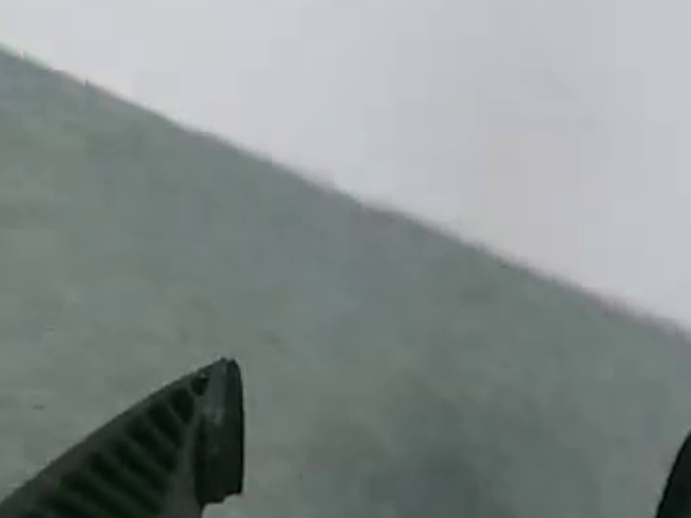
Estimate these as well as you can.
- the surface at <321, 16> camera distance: 420 millimetres.
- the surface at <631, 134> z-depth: 436 millimetres.
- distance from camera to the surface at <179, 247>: 420 millimetres.
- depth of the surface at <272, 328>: 410 millimetres.
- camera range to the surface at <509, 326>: 458 millimetres.
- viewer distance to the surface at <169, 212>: 429 millimetres.
